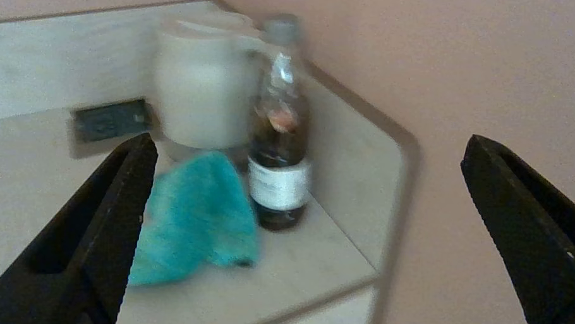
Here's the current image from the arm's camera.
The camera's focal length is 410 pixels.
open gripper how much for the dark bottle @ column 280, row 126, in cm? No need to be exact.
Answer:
5
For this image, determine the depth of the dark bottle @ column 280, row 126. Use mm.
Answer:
376
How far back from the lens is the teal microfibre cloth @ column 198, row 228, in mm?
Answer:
408
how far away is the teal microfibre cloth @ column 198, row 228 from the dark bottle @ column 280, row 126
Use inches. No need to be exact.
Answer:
5
